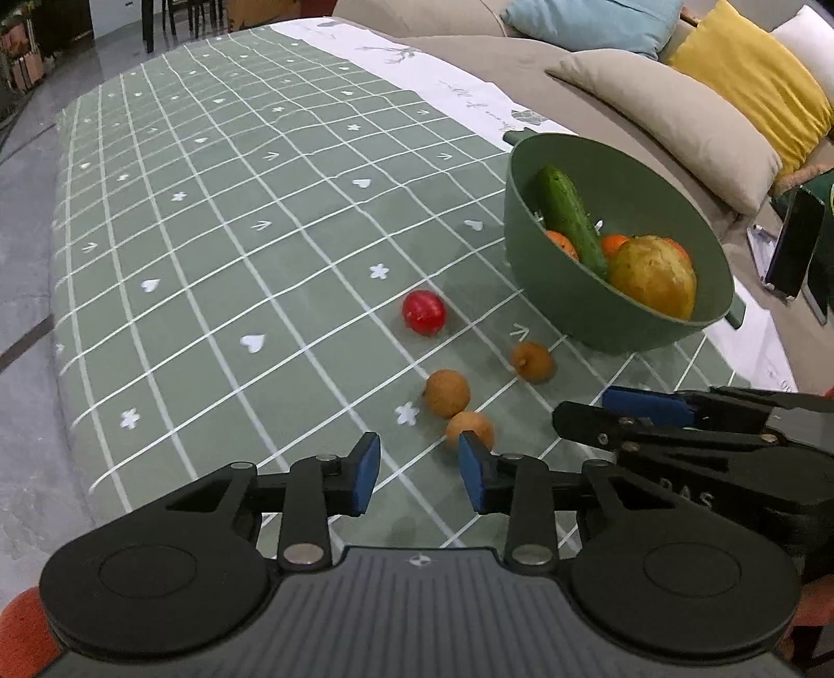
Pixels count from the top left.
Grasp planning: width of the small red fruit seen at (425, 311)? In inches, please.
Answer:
Roughly 1.1 inches.
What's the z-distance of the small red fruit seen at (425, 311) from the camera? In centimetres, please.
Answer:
Roughly 23.7 centimetres from the viewpoint.
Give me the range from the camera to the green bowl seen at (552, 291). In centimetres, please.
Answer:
Estimated at 22.8 centimetres.
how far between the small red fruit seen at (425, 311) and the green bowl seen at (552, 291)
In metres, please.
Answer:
It comes to 0.080 metres.
